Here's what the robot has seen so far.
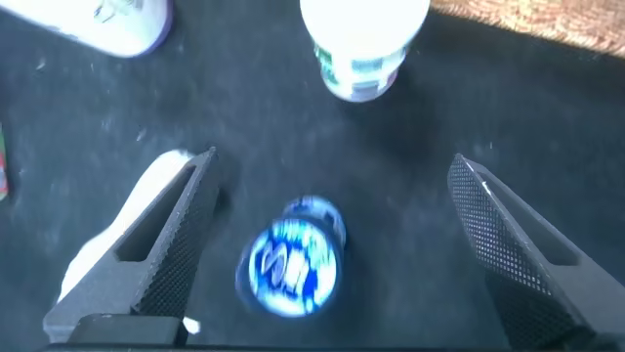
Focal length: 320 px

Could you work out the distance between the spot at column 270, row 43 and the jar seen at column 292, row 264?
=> About 15.4 centimetres.
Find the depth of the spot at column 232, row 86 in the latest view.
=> About 22.6 centimetres.
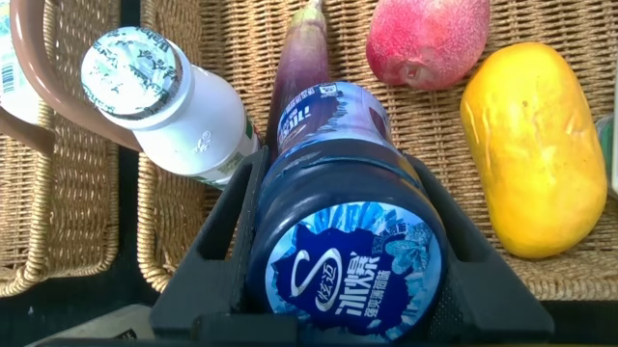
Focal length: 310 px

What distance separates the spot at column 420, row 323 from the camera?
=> About 7.8 centimetres.
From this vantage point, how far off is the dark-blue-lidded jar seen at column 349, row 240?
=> About 6.9 centimetres.
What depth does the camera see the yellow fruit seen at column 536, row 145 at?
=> About 15.9 centimetres.
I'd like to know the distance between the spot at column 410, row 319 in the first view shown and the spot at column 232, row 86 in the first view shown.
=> About 20.5 centimetres.
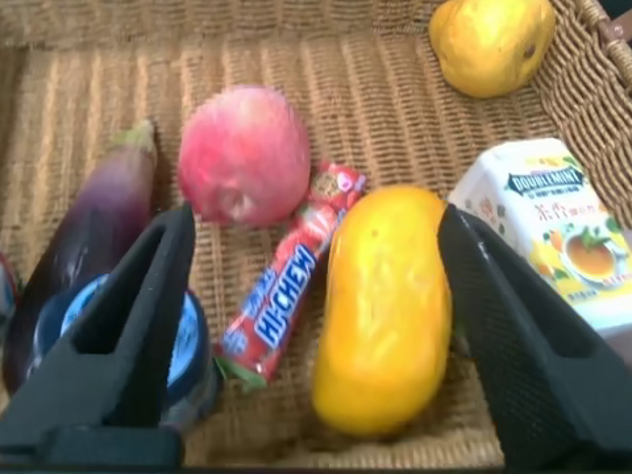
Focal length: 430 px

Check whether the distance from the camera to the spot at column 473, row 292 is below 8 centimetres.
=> No.
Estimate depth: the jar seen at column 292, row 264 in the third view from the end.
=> About 14.7 centimetres.
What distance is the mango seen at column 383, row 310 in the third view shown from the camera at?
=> About 18.0 centimetres.
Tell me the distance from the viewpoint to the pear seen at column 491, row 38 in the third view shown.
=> About 27.1 centimetres.
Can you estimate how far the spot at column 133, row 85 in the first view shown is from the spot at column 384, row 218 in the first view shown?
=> About 20.9 centimetres.
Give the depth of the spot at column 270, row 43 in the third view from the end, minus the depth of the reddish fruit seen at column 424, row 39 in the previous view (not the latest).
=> 5.6 centimetres.
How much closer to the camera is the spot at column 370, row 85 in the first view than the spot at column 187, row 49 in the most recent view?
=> 13.8 centimetres.
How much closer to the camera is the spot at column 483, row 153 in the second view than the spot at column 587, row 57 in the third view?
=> 9.7 centimetres.
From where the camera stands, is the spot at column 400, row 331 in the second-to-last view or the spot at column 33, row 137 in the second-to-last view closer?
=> The spot at column 400, row 331 in the second-to-last view.
